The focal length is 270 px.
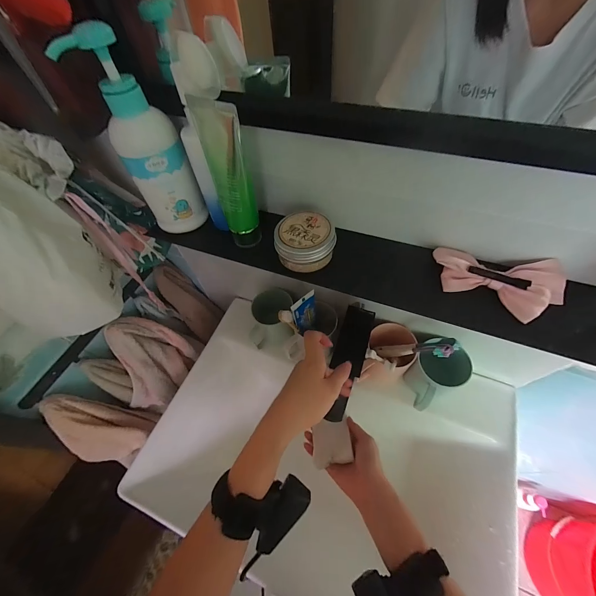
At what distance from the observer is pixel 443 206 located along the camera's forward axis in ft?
0.90

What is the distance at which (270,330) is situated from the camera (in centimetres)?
55.5

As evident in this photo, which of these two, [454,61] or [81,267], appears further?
[454,61]

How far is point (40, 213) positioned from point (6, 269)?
0.07 meters

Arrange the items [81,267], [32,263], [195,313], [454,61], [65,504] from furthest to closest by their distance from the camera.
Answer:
[65,504] > [195,313] > [454,61] > [81,267] > [32,263]

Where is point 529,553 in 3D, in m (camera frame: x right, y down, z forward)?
(0.844, 0.930, 0.983)

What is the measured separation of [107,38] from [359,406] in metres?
0.68

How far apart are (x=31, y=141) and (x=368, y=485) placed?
59.2 centimetres

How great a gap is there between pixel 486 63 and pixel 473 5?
9.0 centimetres

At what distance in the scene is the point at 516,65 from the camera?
18.54 inches

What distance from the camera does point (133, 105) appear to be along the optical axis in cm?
27.2

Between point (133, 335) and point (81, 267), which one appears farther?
point (133, 335)

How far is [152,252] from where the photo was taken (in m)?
0.46

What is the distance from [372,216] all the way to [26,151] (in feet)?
1.42

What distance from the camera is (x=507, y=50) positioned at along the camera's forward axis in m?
0.47

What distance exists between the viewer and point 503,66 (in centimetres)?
48.4

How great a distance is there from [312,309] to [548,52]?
576 millimetres

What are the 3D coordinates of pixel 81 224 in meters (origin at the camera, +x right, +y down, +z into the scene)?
(-0.298, -0.101, 0.371)

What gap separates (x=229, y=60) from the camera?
0.26m

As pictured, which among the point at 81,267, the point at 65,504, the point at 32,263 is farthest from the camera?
the point at 65,504

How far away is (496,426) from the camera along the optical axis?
460mm

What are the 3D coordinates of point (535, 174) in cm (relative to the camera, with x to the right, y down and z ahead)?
(18.8, -9.8, 21.3)

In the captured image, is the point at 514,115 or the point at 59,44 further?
the point at 514,115
